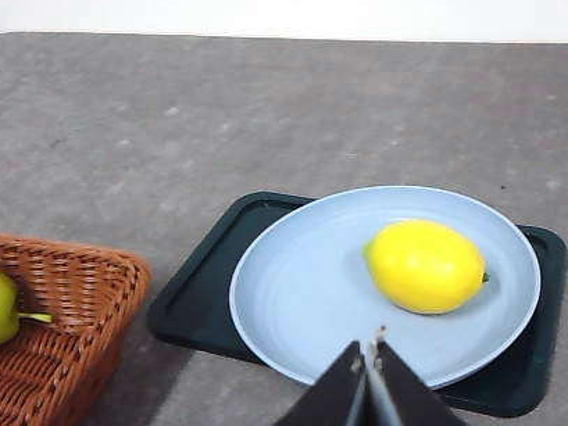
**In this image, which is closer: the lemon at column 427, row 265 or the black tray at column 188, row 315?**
The lemon, it seems.

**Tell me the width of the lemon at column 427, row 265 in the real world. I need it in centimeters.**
Just about 6.7 centimeters.

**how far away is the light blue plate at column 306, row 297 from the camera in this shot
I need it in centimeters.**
I'd say 42.7 centimeters.

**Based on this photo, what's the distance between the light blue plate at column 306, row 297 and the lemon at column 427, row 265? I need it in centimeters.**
Approximately 9.7 centimeters.

